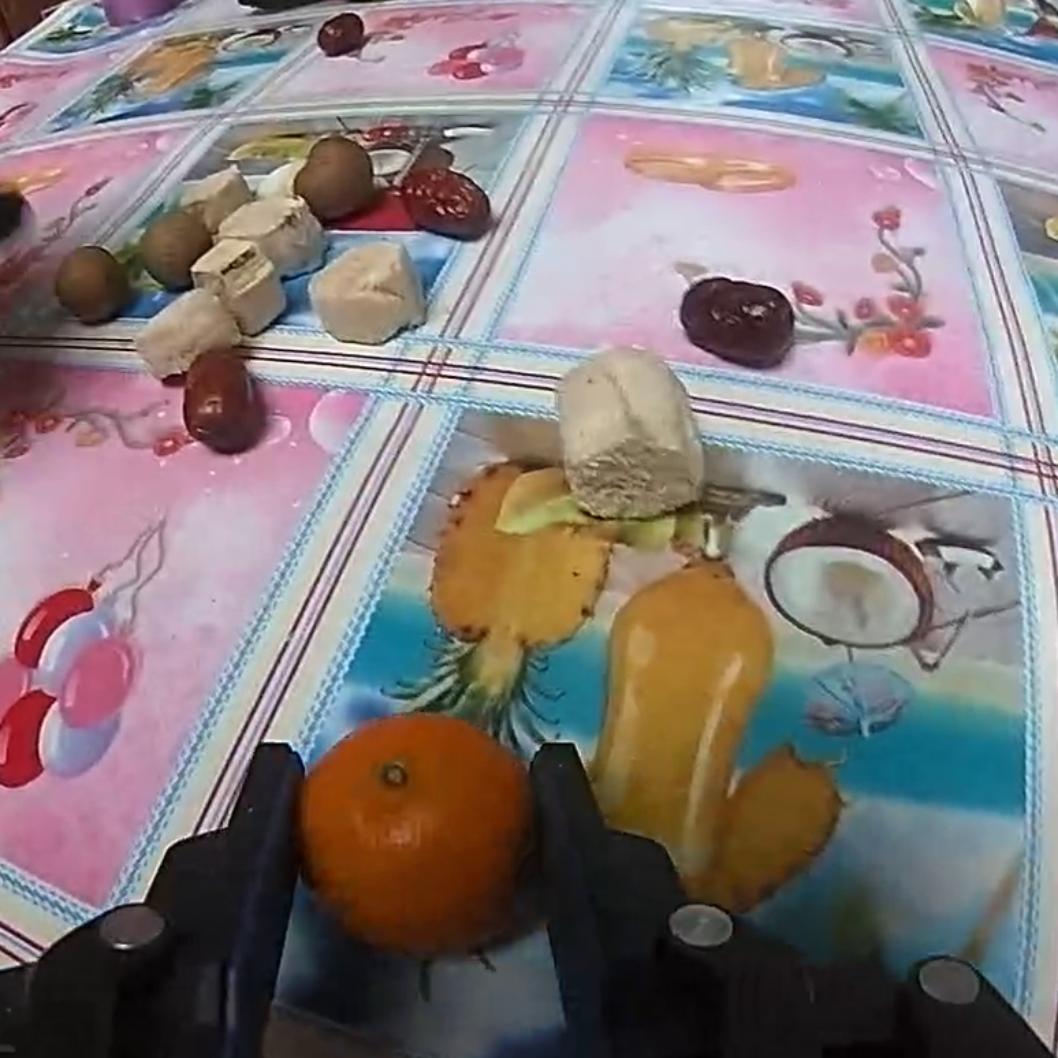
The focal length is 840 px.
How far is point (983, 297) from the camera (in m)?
0.18
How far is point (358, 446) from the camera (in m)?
0.18
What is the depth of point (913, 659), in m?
0.13
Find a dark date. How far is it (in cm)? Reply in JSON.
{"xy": [748, 324], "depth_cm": 16.9}
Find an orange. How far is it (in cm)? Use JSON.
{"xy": [413, 830], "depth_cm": 9.4}
